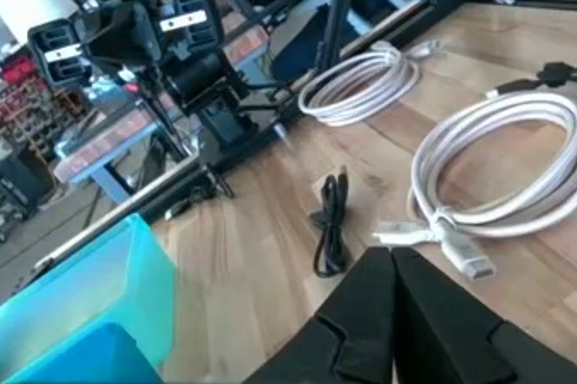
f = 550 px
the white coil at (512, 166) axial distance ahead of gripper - 28.6 cm.
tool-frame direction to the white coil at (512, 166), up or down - Down.
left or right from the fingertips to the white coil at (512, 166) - Right.
